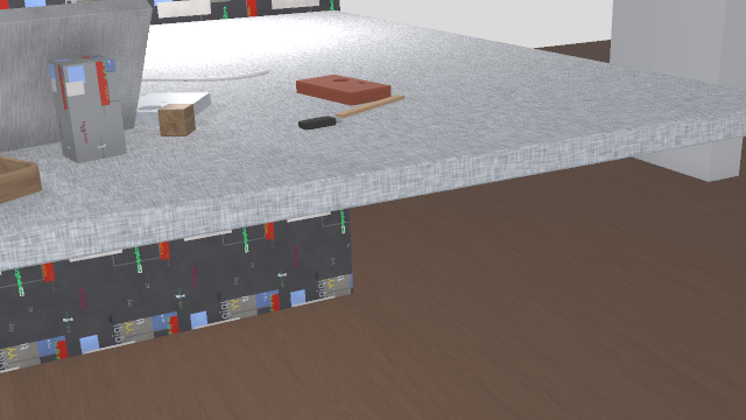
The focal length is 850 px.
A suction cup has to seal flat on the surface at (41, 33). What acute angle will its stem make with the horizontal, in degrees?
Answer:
33 degrees
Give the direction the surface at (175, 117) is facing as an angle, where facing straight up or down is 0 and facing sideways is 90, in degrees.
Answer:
90 degrees
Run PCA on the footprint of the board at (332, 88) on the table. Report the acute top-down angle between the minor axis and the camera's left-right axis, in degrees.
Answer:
37 degrees
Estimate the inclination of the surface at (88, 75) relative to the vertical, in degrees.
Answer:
0 degrees
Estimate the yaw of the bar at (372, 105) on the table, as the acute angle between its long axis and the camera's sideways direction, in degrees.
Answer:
53 degrees
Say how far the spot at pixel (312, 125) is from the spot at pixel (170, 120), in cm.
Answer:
15 cm
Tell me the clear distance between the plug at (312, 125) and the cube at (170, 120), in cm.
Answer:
11 cm
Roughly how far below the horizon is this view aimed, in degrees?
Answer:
19 degrees
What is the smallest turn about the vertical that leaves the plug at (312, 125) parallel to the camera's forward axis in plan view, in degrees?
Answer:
57 degrees
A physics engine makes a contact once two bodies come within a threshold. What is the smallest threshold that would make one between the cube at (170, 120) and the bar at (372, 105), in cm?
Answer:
15 cm
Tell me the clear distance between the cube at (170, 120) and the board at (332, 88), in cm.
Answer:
19 cm
